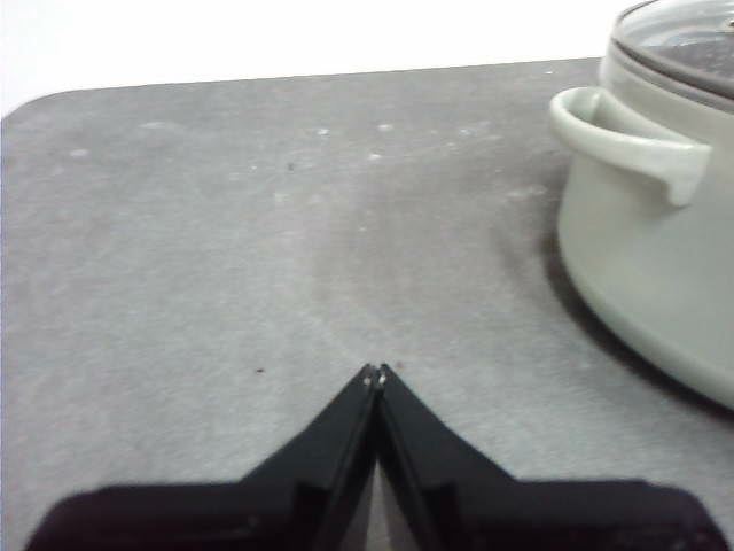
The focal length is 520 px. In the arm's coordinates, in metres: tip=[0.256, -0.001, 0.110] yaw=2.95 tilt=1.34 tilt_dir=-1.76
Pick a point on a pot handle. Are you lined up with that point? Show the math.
Pot handle: at (604, 131)
Spot straight below the gripper: below the picture
Error right in the picture: about 0.086 m
Error up in the picture: about 0.095 m
Picture right, in the arm's axes = (cos(yaw), sin(yaw)) = (cos(2.95), sin(2.95)) = (-0.982, 0.190)
Picture up, in the arm's axes = (-sin(yaw), cos(yaw)) = (-0.190, -0.982)
Move = error right * picture right + error up * picture up = 0.086 * (-0.982, 0.190) + 0.095 * (-0.190, -0.982) = (-0.103, -0.077) m
Target = tip + move = (0.256, -0.001) + (-0.103, -0.077) = (0.153, -0.078) m
Distance to move = sqrt((-0.103)^2 + (-0.077)^2) = 0.129 m
Lined up (within 0.02 m)? 0.129 >= 0.02, so no
